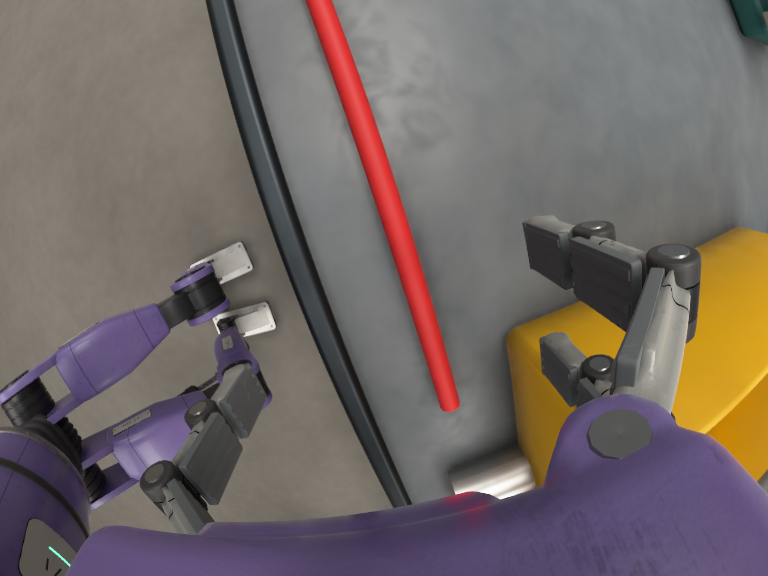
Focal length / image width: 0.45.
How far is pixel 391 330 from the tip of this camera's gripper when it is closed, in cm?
12.7

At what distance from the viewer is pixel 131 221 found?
3.080 ft

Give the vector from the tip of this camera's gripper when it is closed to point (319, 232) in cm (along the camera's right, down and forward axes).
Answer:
(-5.0, -6.5, 9.9)

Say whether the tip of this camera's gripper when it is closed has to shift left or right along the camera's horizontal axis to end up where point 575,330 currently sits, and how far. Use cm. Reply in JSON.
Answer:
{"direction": "right", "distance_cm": 14.7}

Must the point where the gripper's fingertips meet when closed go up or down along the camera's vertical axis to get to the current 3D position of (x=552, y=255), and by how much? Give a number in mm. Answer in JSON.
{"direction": "up", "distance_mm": 36}

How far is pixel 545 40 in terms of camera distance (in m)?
0.21

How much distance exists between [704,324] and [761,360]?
0.06 m

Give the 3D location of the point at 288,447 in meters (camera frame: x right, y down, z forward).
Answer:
(-0.384, 0.642, 1.252)

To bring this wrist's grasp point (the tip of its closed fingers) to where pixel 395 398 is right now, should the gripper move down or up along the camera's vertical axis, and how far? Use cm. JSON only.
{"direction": "down", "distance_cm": 7.2}

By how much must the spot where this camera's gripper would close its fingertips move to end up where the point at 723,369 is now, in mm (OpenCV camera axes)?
(206, 25, -10)

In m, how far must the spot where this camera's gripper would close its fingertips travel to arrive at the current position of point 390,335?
0.13

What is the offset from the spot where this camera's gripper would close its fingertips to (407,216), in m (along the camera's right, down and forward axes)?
(0.013, -0.077, 0.102)

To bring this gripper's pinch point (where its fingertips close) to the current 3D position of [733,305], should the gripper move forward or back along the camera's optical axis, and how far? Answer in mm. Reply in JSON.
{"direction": "forward", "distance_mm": 30}

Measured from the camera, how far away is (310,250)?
0.809 feet

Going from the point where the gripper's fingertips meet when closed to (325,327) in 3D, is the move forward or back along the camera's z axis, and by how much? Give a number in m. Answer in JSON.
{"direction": "forward", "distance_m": 0.109}

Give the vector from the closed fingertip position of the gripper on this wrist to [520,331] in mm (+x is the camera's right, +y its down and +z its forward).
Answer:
(109, 11, 124)

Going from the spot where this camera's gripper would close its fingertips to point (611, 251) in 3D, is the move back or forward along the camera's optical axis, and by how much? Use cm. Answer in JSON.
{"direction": "back", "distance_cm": 7.0}

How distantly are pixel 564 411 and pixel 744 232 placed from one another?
379 mm

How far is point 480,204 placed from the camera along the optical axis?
250mm
